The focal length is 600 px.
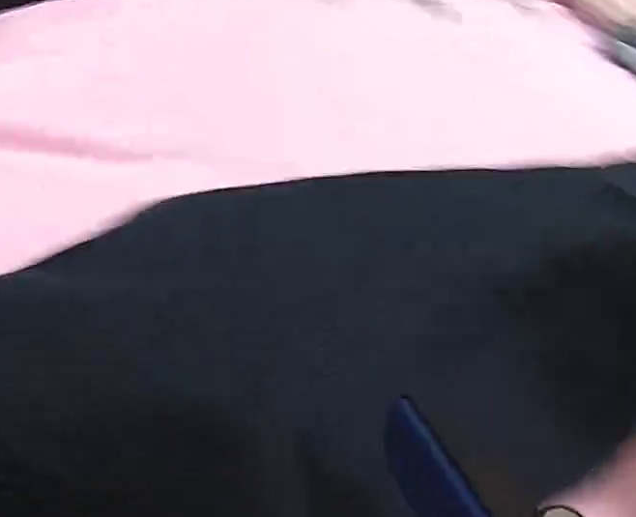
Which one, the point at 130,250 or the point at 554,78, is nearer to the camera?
the point at 130,250

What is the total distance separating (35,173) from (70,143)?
27 millimetres

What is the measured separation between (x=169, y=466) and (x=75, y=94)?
0.727ft

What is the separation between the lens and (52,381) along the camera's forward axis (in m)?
0.164

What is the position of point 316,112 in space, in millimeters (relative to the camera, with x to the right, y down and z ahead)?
(1, -84, 338)

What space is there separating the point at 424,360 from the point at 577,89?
0.375 metres

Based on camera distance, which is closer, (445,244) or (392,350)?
(392,350)

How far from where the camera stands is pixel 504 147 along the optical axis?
0.364m

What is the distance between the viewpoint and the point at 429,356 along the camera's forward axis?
0.212 metres

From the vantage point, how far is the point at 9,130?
262 millimetres

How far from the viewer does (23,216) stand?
231 millimetres

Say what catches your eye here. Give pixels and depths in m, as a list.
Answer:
- pink bedspread (72,127): 0.276 m

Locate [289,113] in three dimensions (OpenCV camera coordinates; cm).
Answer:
(-1.5, -8.1, 33.0)

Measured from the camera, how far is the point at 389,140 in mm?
335

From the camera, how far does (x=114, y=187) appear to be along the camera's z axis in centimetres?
25.7

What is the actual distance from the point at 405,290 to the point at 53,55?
0.805 ft

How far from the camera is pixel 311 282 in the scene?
22.0 cm

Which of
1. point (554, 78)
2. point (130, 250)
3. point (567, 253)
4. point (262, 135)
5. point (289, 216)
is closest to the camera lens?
point (130, 250)
